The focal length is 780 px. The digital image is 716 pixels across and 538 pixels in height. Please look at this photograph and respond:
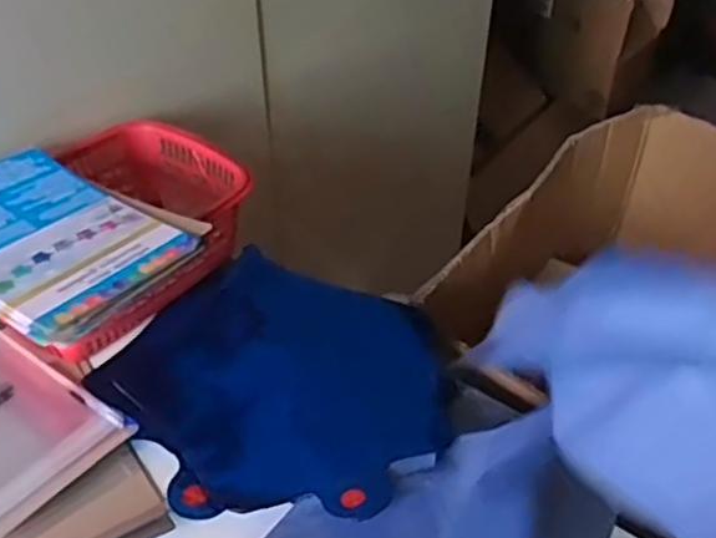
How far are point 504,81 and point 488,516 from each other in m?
1.287

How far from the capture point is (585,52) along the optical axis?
1.727 meters

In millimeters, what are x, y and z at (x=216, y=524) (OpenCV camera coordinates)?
(-90, 163, 490)

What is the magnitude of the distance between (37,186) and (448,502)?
1.213 ft

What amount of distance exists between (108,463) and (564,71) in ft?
5.082

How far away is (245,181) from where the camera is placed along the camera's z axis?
65.1 centimetres

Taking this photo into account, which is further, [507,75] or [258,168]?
[507,75]

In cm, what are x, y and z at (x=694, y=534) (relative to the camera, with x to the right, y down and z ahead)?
(17.5, 13.8, 37.6)

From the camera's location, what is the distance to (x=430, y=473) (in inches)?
20.10

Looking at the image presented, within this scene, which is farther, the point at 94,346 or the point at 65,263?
the point at 94,346

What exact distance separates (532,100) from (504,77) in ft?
0.268

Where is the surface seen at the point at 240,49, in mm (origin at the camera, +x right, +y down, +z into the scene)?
(-110, -211, 801)

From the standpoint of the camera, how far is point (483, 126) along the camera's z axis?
169.3 centimetres

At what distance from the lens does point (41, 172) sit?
0.611m

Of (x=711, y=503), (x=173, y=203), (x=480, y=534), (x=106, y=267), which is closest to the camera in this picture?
(x=711, y=503)

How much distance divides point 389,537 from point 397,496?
28mm

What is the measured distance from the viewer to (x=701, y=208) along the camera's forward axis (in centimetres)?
98.1

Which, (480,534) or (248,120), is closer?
(480,534)

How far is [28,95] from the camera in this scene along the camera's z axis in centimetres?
72.1

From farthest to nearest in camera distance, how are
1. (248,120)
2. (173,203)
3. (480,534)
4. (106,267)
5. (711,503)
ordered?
(248,120) → (173,203) → (106,267) → (480,534) → (711,503)

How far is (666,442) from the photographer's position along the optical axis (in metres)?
0.366

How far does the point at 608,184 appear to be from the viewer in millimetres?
953

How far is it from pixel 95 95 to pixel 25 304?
31.0 cm
